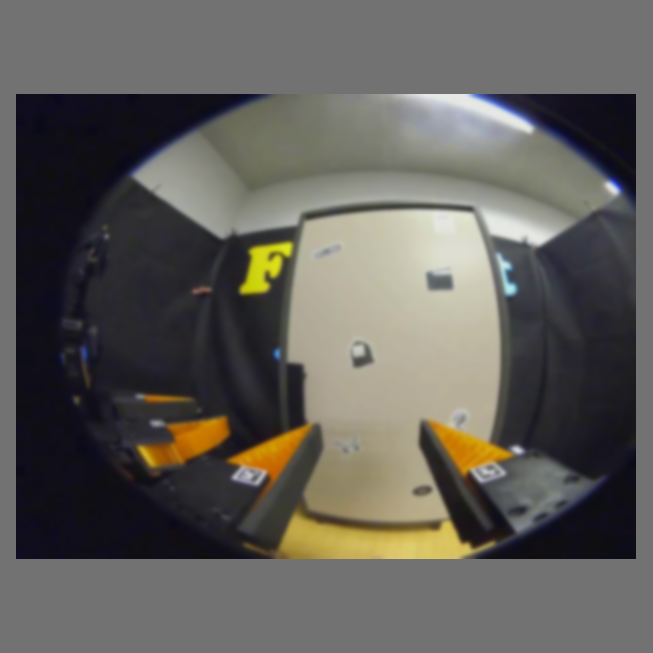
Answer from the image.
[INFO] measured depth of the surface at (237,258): 117.0 cm
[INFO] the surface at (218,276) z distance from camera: 116.8 cm
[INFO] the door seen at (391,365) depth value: 29.6 cm
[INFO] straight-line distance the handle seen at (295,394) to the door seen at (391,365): 17.3 cm
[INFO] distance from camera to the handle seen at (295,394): 34.0 cm
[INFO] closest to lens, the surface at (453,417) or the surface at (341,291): The surface at (453,417)
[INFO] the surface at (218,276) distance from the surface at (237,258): 17.4 cm
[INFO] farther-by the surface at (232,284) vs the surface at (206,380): 14.9 cm
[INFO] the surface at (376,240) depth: 35.0 cm
